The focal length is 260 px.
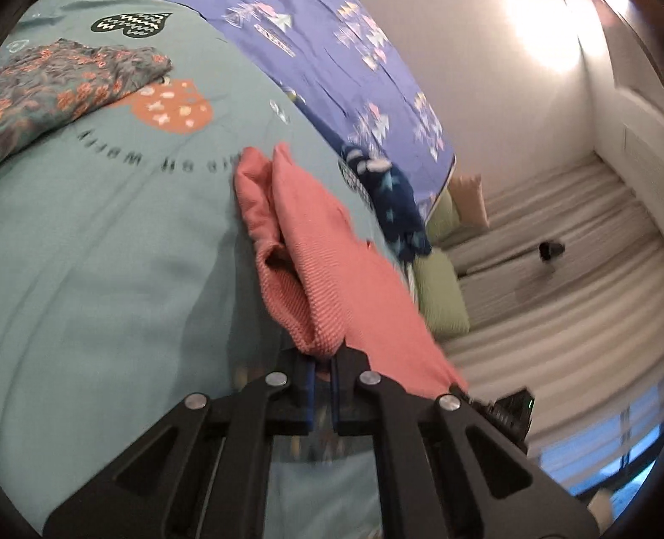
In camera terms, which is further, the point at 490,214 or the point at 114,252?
the point at 490,214

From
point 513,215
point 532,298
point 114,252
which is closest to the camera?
point 114,252

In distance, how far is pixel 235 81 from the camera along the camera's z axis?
28.8 centimetres

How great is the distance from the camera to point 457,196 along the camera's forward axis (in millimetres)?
1447

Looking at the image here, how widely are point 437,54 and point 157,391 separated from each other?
155.9 cm

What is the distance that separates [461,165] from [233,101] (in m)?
1.60

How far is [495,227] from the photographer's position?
5.050ft

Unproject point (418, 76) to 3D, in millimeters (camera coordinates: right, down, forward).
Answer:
(468, -1000, 1027)

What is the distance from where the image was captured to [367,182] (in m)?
0.64

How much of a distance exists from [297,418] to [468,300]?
62.61 inches

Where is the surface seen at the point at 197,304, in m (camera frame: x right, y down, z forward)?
(-0.081, 0.022, 0.142)

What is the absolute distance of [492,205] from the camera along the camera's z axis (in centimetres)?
162.3

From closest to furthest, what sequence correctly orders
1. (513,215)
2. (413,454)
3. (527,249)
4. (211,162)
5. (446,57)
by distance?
(413,454) → (211,162) → (446,57) → (527,249) → (513,215)

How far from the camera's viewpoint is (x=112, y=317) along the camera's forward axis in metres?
0.10

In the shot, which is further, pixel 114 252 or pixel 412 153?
pixel 412 153

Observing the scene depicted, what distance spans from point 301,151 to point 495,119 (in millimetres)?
1516

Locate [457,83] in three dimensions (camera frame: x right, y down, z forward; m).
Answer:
(0.703, -1.008, 1.027)

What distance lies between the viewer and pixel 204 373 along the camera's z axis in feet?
0.42

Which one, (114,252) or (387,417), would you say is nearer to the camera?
(387,417)

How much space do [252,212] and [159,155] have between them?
9.1 centimetres

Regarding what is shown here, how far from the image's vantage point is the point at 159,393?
100mm

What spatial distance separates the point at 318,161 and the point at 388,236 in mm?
266

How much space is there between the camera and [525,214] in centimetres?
141.5
